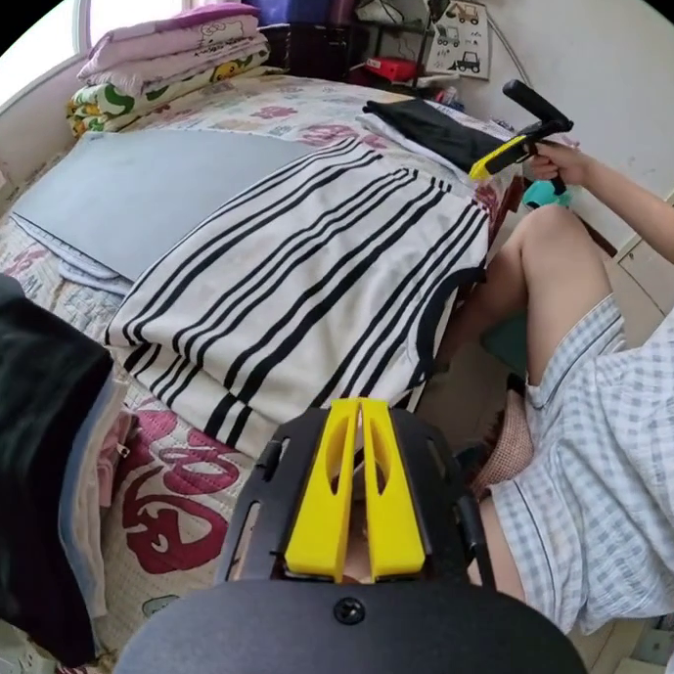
The z-distance from the camera to the spot at pixel (282, 156) is 56.0 centimeters.
The z-distance from the camera to the spot at pixel (192, 255) is 36.4 centimeters.
The z-distance from the camera to the spot at pixel (136, 270) is 36.9 centimeters.
The z-distance from the camera to the spot at pixel (394, 246) is 42.4 centimeters.
The z-distance from the camera to the spot at pixel (292, 223) is 42.9 centimeters.
The z-distance from the camera to the spot at pixel (327, 354) is 31.5 centimeters.
